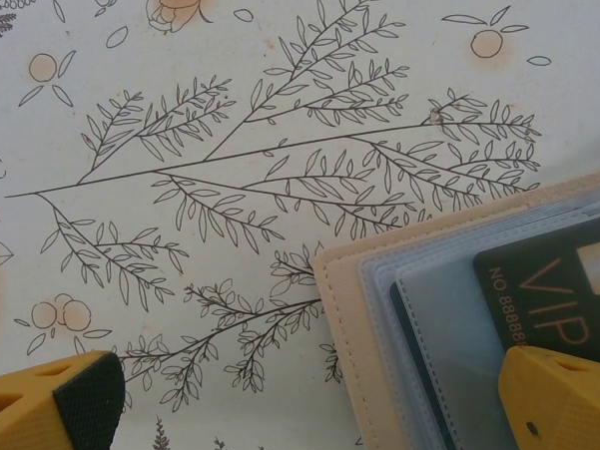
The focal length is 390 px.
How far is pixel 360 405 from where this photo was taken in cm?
10.6

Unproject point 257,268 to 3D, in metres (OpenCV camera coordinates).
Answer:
(-0.012, 0.012, 0.112)

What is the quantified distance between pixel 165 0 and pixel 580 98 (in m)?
0.122

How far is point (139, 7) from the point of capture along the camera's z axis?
119 mm

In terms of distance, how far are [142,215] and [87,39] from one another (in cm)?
5.8

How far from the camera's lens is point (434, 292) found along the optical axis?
4.00 inches

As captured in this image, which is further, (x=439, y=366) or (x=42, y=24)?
(x=42, y=24)

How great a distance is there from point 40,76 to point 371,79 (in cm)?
10.2

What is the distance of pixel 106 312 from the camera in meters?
0.116

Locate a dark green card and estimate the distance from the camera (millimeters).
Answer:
(556, 282), 97 millimeters

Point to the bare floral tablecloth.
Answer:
[237, 133]

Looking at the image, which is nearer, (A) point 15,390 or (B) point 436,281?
(A) point 15,390

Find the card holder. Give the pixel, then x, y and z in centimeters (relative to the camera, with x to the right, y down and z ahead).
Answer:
(338, 322), at (1.1, 2.7, 10.7)

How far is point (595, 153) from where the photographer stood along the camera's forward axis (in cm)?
10.3

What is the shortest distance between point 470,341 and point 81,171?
0.396 ft

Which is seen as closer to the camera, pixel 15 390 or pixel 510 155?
pixel 15 390

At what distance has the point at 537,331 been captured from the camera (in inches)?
3.76

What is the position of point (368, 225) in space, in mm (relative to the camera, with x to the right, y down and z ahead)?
(19, 0, 109)

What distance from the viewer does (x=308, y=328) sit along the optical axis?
0.359ft

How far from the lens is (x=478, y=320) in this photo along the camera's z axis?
99mm
